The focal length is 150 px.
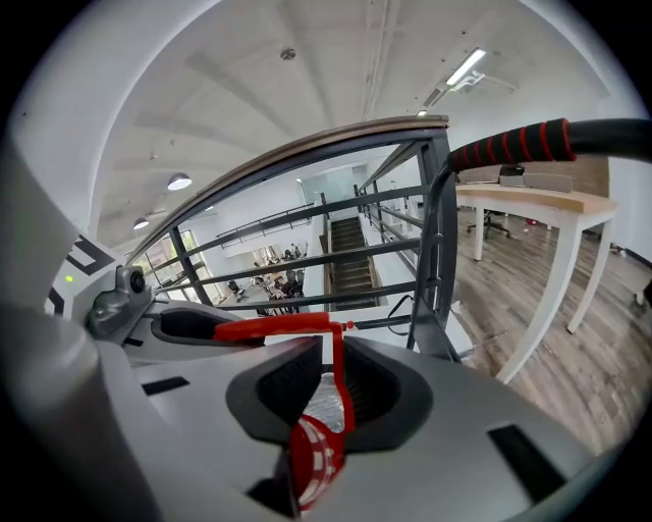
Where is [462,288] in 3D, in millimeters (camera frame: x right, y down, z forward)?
(1092, 198, 1009)

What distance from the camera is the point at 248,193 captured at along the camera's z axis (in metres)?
6.432

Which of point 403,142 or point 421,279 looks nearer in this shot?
point 421,279

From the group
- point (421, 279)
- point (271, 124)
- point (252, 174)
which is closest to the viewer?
point (421, 279)

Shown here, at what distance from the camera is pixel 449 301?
0.542 meters

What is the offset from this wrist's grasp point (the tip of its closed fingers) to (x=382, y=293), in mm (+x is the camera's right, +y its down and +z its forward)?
(229, 66, 487)

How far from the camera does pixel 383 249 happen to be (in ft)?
1.724

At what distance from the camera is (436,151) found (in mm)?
363

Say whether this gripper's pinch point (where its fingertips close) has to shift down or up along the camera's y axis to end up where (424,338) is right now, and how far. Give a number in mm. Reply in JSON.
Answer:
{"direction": "down", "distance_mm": 129}

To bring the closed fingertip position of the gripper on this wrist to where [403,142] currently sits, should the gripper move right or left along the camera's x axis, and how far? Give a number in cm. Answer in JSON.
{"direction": "right", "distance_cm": 25.0}

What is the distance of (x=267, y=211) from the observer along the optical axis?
22.425ft

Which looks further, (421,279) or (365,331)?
(365,331)

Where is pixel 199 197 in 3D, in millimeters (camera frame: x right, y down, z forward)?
(-551, -286, 520)

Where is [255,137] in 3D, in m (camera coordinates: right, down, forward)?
(-2.411, -4.230, 4.021)

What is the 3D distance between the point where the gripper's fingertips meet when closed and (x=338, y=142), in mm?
513

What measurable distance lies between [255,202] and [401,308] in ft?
25.055

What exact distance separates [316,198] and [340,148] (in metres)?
6.882

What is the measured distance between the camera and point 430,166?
0.479 m

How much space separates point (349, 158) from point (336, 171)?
896mm

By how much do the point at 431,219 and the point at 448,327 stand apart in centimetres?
70.6

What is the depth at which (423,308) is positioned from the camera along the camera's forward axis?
0.325 metres

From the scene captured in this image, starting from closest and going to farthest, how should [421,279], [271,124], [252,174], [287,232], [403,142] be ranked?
1. [421,279]
2. [403,142]
3. [252,174]
4. [271,124]
5. [287,232]

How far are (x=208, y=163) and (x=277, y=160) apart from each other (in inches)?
257.16

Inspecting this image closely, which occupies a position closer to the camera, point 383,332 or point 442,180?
point 442,180

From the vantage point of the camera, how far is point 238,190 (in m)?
0.513

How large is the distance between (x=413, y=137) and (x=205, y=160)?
660.3 cm

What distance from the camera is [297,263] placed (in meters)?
0.599
